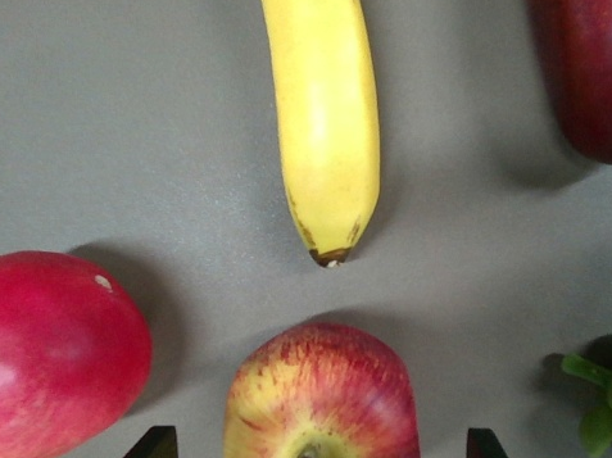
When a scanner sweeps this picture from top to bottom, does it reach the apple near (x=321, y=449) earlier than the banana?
no

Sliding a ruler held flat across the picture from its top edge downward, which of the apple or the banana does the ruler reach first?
the banana

